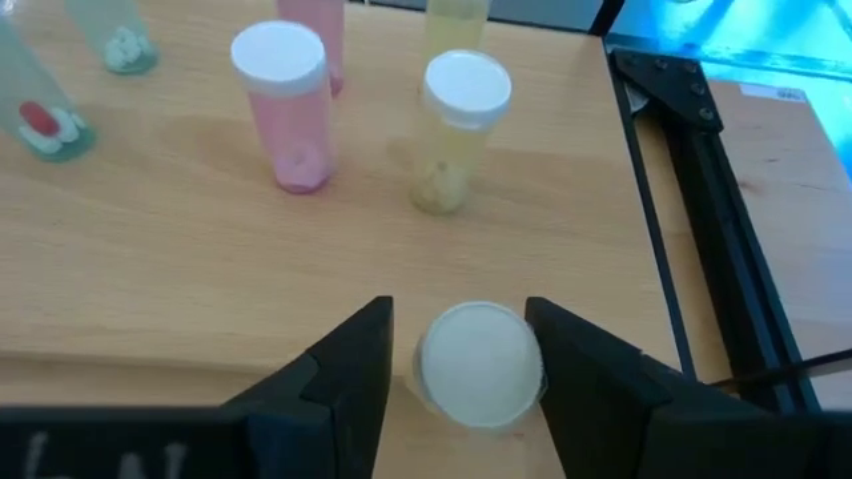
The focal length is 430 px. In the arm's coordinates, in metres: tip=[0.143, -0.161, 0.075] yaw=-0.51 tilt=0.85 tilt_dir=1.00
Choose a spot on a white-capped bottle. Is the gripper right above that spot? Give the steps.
White-capped bottle: pixel (479, 362)
Spot straight below the gripper: (467, 310)
Offset right in the image ≈ 0.000 m
Offset up in the image ≈ -0.015 m
Image right, in the arm's axes = (cos(yaw), sin(yaw)) = (cos(-0.51), sin(-0.51)) = (0.873, -0.488)
Image up, in the arm's axes = (-sin(yaw), cos(yaw)) = (0.488, 0.873)
Move = offset right × image right + offset up × image up = 0.000 × (0.873, -0.488) + (-0.015) × (0.488, 0.873) = (-0.007, -0.013) m
Target = tip + move = (0.143, -0.161) + (-0.007, -0.013) = (0.136, -0.174) m
Distance to move = √((-0.007)² + (-0.013)²) = 0.015 m
Lined up (within 0.02 m)? 0.015 < 0.02, so yes
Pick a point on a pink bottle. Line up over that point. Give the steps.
Pink bottle: pixel (286, 104)
Spot straight below the gripper: (467, 310)
Offset right in the image ≈ -0.053 m
Offset up in the image ≈ 0.061 m
Image right, in the arm's axes = (cos(yaw), sin(yaw)) = (cos(-0.51), sin(-0.51)) = (0.873, -0.488)
Image up, in the arm's axes = (-sin(yaw), cos(yaw)) = (0.488, 0.873)
Move = offset right × image right + offset up × image up = -0.053 × (0.873, -0.488) + 0.061 × (0.488, 0.873) = (-0.017, 0.079) m
Target = tip + move = (0.143, -0.161) + (-0.017, 0.079) = (0.126, -0.082) m
Distance to move = √((-0.017)² + 0.079²) = 0.081 m
Lined up before the move (within 0.02 m)? 0.081 ≥ 0.02, so no
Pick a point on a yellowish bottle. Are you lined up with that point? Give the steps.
Yellowish bottle: pixel (455, 132)
Spot straight below the gripper: (467, 310)
Offset right in the image ≈ -0.002 m
Offset up in the image ≈ 0.055 m
Image right, in the arm's axes = (cos(yaw), sin(yaw)) = (cos(-0.51), sin(-0.51)) = (0.873, -0.488)
Image up, in the arm's axes = (-sin(yaw), cos(yaw)) = (0.488, 0.873)
Move = offset right × image right + offset up × image up = -0.002 × (0.873, -0.488) + 0.055 × (0.488, 0.873) = (0.025, 0.049) m
Target = tip + move = (0.143, -0.161) + (0.025, 0.049) = (0.168, -0.112) m
Distance to move = √(0.025² + 0.049²) = 0.055 m
Lined up (within 0.02 m)? 0.055 ≥ 0.02, so no
